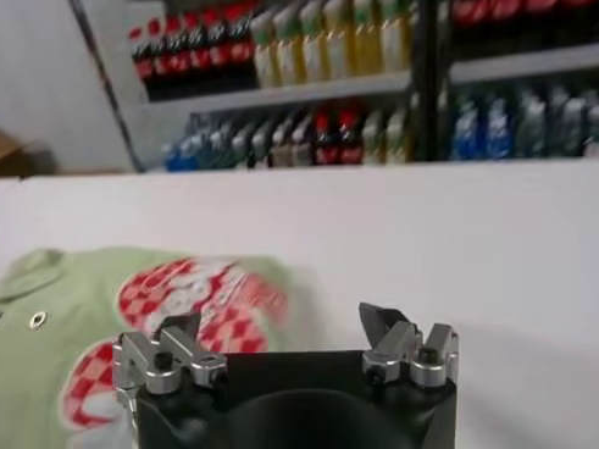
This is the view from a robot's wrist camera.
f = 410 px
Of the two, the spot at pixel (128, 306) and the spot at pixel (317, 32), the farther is the spot at pixel (317, 32).
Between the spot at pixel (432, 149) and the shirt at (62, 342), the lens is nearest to the shirt at (62, 342).
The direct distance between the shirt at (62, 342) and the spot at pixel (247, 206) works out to 22.7 centimetres.
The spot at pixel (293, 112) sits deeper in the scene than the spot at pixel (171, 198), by 94.4 centimetres.
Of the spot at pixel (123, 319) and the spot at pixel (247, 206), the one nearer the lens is the spot at pixel (123, 319).
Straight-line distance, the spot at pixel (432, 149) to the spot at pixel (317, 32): 44.6 centimetres.
